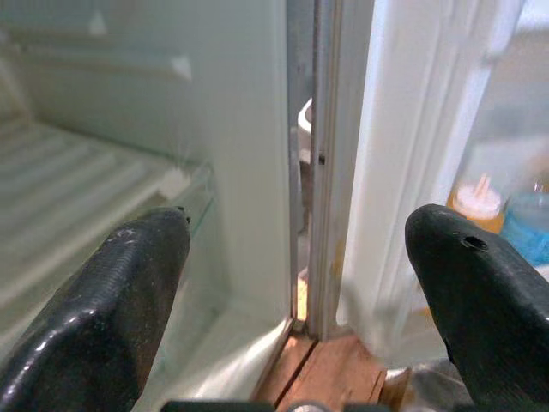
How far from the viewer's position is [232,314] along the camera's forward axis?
48.1cm

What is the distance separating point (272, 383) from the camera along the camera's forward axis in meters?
0.464

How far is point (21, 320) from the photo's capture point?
0.696 feet

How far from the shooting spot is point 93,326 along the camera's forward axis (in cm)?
5.6

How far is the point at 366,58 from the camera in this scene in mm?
238

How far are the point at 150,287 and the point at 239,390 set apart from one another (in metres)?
0.387

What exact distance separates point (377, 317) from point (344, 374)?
0.545 feet

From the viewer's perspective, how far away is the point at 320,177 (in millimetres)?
314

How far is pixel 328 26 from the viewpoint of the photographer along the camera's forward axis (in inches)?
9.26

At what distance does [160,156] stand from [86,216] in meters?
0.087

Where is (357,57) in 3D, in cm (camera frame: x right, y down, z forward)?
(5.4, -10.3, 23.9)

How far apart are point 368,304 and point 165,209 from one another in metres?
0.314

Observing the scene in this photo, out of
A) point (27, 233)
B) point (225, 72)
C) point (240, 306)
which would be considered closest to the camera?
point (27, 233)

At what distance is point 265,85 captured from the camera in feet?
0.907

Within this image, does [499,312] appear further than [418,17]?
No

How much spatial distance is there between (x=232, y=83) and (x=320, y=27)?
0.275 ft

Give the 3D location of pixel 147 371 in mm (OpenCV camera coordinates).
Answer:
(-29, 36, 76)

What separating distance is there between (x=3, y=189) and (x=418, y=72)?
12.41 inches

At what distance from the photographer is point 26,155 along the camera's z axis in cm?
31.5

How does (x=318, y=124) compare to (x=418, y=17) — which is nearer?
(x=418, y=17)

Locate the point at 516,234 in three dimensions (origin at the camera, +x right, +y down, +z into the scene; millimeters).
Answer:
(229, 27, 334)

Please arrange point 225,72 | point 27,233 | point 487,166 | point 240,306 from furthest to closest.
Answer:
point 240,306 > point 487,166 > point 225,72 > point 27,233

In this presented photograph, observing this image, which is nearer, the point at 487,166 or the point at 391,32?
the point at 391,32
